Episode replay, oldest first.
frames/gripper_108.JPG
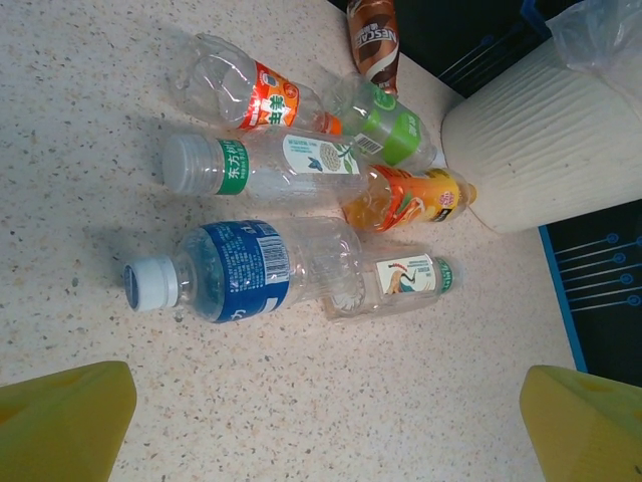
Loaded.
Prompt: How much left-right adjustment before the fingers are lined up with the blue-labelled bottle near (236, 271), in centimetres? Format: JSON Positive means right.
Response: {"right_cm": -5.2}

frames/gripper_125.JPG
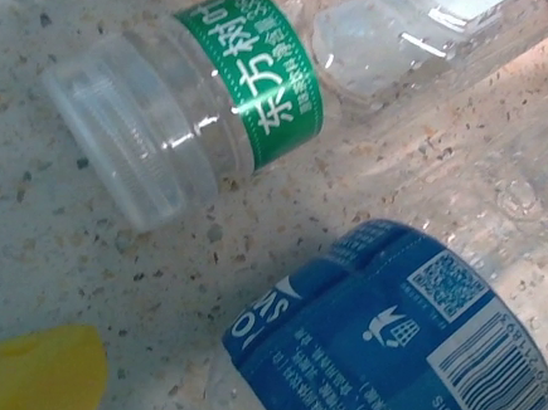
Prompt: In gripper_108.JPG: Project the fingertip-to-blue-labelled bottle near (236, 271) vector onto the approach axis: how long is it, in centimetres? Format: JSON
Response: {"answer_cm": 12.2}

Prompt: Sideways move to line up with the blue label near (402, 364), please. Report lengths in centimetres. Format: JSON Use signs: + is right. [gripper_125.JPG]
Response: {"right_cm": 1.0}

